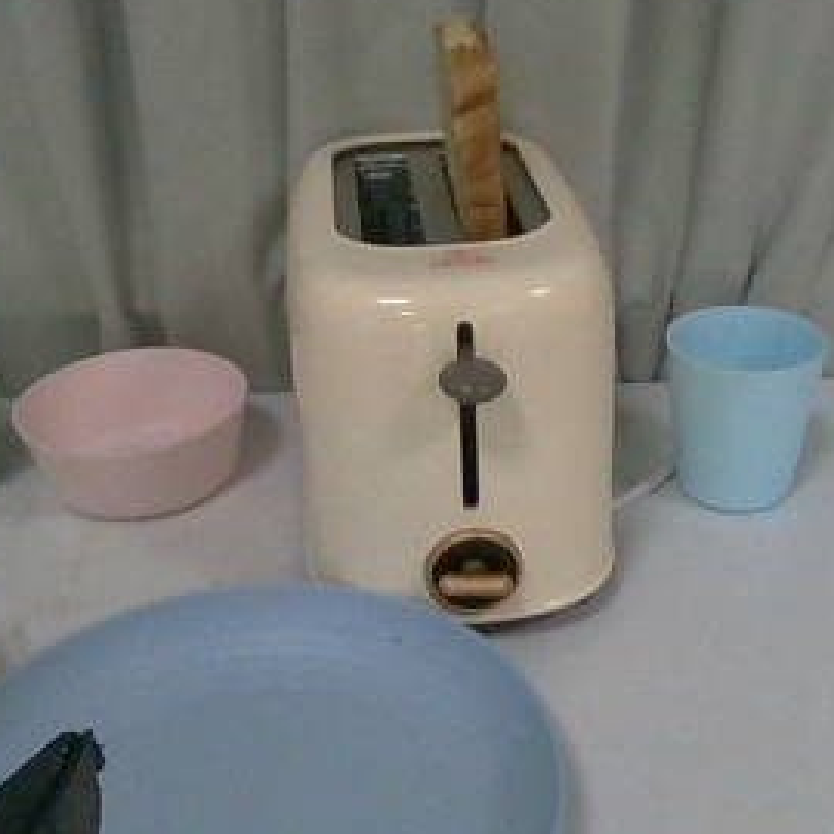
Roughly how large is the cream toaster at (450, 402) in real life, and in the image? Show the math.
Real size ≈ 17.8 cm
Edges: (450, 199), (450, 613)
Size in pixels = 613 − 199 = 414 px
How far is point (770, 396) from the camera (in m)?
0.57
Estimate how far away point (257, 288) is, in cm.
68.6
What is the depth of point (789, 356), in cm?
62.7
